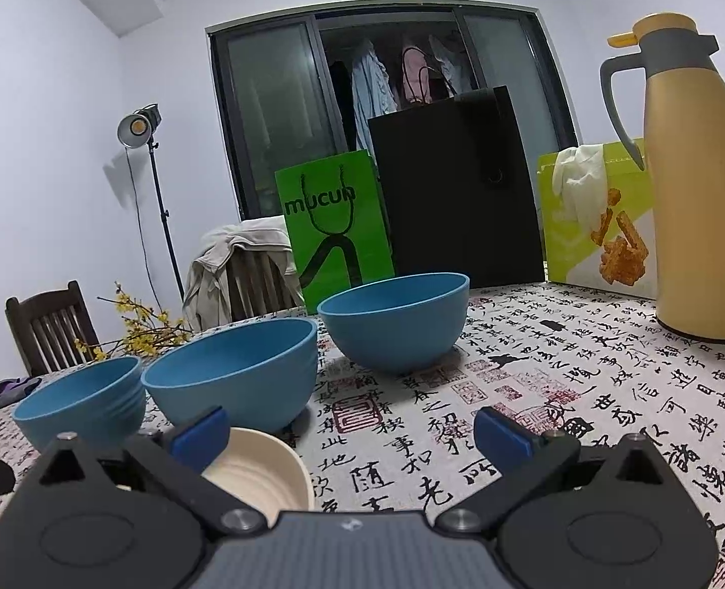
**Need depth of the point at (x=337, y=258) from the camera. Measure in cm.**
66.8 centimeters, roughly.

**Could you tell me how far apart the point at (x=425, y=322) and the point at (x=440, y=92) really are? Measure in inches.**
Close to 119.7 inches.

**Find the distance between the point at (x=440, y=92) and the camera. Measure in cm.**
274.4 centimeters.

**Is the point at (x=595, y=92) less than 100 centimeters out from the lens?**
No.

